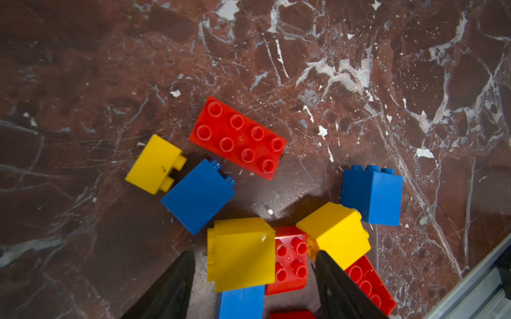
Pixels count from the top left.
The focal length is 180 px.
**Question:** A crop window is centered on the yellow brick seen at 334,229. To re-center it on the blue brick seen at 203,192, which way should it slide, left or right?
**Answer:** Left.

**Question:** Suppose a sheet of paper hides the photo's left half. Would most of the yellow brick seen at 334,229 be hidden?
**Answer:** No.

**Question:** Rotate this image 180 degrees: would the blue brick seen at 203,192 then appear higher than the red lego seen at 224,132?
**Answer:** Yes.

